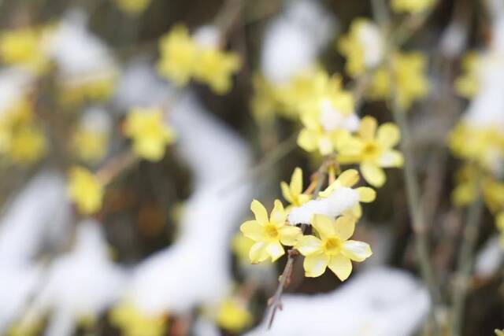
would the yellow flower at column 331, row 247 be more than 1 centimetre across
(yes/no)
yes
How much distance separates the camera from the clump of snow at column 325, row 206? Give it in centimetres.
32.4
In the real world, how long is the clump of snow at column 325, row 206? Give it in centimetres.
2.5
